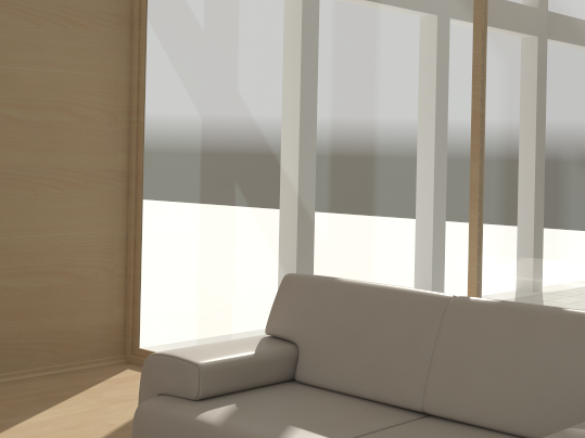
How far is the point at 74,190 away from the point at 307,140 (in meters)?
1.66

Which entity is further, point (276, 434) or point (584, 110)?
point (584, 110)

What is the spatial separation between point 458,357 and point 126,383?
111 inches

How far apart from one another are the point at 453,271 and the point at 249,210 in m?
1.43

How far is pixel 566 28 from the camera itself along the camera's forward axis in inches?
160

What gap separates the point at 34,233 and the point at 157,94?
1152 mm

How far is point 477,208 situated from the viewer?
4415 millimetres

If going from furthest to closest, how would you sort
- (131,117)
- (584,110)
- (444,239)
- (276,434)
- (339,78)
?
(131,117)
(339,78)
(444,239)
(584,110)
(276,434)

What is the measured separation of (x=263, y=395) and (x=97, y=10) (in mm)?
3217

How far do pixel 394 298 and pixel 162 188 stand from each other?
2680 mm

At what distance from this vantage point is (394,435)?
3253mm

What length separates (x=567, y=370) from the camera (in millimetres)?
3162

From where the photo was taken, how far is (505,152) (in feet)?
14.1

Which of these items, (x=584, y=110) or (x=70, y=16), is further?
(x=70, y=16)

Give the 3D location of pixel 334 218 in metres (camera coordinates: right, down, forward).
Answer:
(0.22, 0.00, 5.07)

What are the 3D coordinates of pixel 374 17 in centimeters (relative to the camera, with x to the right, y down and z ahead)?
(42, -102, 483)

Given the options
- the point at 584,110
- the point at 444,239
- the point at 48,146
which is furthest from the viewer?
the point at 48,146

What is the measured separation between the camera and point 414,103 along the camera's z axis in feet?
15.3

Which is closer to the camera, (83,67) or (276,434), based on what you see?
(276,434)

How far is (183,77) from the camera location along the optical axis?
5.90 meters

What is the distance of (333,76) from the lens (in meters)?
5.04

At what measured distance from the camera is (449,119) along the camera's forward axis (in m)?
4.54

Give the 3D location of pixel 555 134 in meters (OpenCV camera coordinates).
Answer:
(1.13, -0.36, 4.13)
